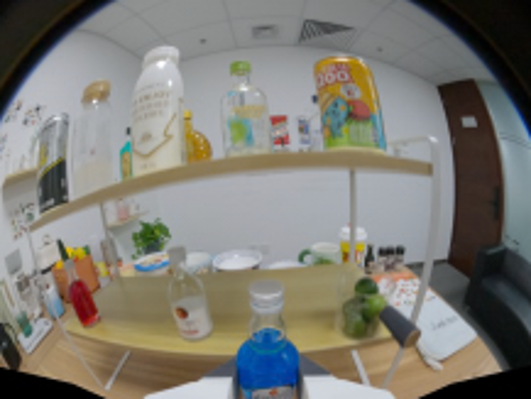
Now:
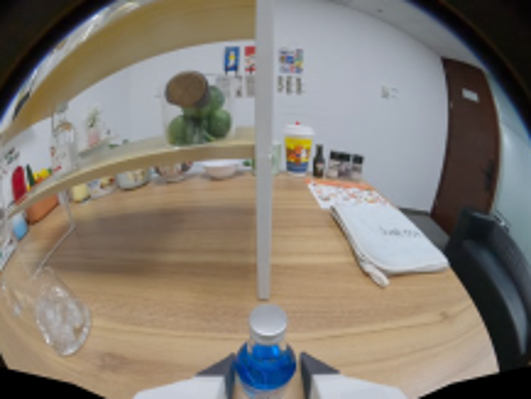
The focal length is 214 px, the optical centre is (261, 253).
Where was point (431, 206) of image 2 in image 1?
[448, 252]
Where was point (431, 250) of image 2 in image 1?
[466, 329]
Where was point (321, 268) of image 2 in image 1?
[401, 369]
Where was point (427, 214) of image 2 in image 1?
[444, 260]
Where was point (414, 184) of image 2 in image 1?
[431, 236]
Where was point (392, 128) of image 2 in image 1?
[406, 186]
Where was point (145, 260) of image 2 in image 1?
hidden
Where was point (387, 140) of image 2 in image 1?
[403, 200]
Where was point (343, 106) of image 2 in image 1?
[361, 173]
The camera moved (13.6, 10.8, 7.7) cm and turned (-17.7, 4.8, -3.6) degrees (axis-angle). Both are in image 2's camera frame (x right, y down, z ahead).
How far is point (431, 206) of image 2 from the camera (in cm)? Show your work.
In image 1: (448, 252)
Lens distortion: too large to triangulate
Estimated depth ≈ 214.8 cm
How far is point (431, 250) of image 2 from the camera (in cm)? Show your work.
In image 1: (466, 329)
Lens distortion: too large to triangulate
Estimated depth ≈ 28.2 cm
